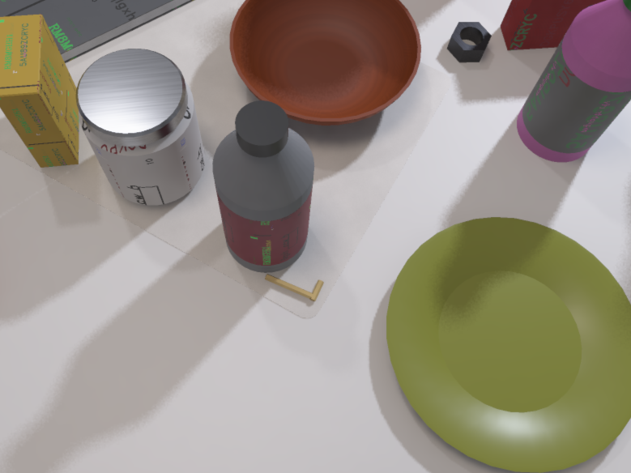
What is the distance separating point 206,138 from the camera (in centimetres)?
53.3

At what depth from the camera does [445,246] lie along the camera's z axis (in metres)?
0.490

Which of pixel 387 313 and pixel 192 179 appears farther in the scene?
pixel 192 179

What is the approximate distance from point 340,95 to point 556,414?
30.5cm

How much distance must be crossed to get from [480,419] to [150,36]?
1.389 feet

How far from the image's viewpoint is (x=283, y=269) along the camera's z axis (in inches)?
19.27

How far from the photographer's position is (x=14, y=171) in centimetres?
51.2

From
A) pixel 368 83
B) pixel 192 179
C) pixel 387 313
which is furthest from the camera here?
pixel 368 83

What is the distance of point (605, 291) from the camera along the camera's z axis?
48.2 cm

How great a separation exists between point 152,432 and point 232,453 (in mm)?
57

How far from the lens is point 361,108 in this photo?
0.538 m

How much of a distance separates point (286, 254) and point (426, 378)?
13.2 centimetres

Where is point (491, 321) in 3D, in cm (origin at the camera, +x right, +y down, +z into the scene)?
(13.1, 6.3, 47.8)

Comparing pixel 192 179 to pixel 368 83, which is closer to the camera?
pixel 192 179

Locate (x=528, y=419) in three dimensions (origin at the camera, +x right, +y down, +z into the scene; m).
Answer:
(0.149, 0.128, 0.448)

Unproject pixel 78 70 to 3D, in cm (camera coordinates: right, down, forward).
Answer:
(-20.5, -14.3, 55.4)

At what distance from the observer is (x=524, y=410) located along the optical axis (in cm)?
45.3

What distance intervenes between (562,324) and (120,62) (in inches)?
14.57

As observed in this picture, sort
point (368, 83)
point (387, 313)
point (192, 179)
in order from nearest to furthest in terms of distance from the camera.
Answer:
1. point (387, 313)
2. point (192, 179)
3. point (368, 83)

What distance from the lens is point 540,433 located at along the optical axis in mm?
440

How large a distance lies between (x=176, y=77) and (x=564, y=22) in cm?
34.5

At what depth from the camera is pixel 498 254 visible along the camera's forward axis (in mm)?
495
